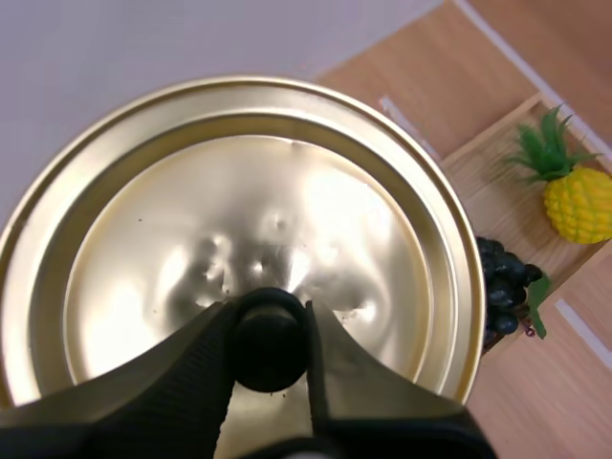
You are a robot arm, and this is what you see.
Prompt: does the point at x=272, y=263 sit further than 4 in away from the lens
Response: Yep

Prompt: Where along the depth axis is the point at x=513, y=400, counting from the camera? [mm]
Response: The depth is 321 mm.

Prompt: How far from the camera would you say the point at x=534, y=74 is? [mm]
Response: It's about 416 mm away.

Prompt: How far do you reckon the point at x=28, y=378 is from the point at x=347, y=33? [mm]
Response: That's roughly 400 mm.

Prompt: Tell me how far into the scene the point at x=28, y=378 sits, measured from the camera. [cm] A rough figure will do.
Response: The camera is 14 cm from the point at x=28, y=378.

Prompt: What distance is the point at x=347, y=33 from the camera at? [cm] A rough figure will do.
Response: Depth: 40 cm.

